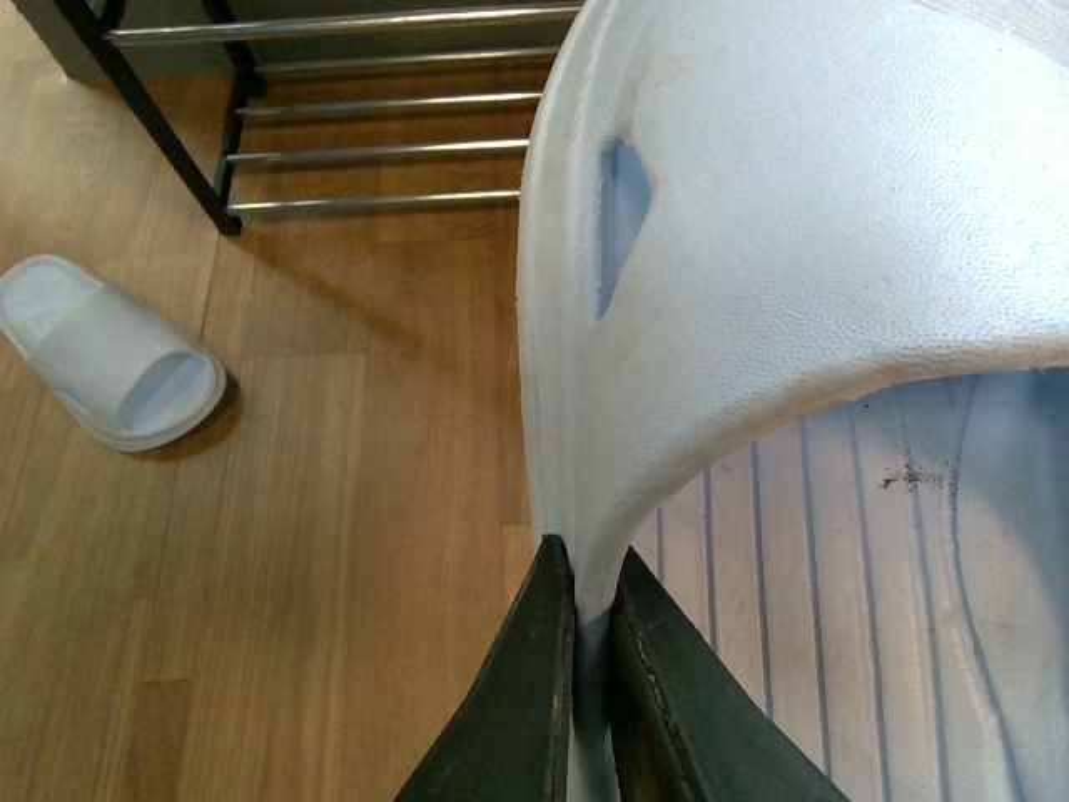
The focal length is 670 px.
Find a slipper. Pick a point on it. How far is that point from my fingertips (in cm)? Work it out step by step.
Where the fingertips would meet: at (587, 558), depth ≈ 10.0 cm
Slipper: at (127, 375), depth ≈ 60.5 cm
Forward = object depth - fingertip depth = 60.5 - 10.0 = 50.5 cm
Right of the fingertips ≈ -38.1 cm
Down from the fingertips ≈ -5.4 cm
Distance = sqrt(forward^2 + right^2 + down^2) = sqrt(50.5^2 + (-38.1)^2 + (-5.4)^2) = 63.5 cm
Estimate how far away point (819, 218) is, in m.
0.07
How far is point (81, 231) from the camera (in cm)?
68.9
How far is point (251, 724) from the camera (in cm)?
51.1
